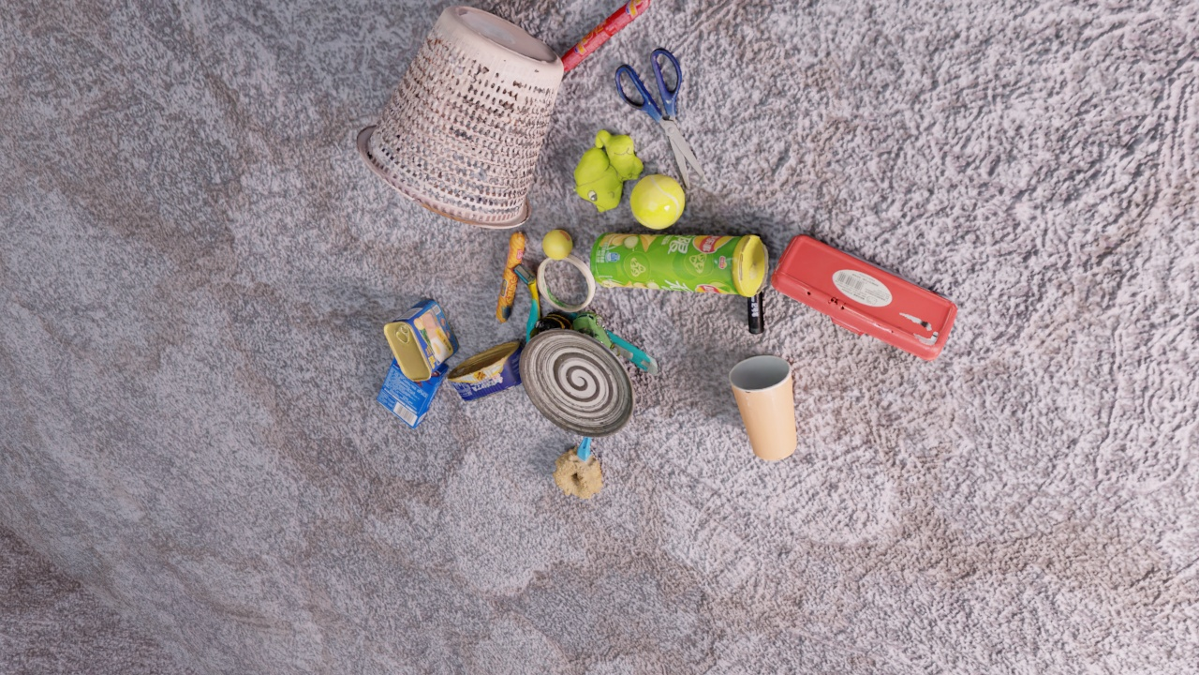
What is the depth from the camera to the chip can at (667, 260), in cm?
104.8
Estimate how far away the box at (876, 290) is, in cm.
98.6
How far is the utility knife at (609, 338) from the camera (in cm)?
120.7
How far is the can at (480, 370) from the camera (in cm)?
130.2
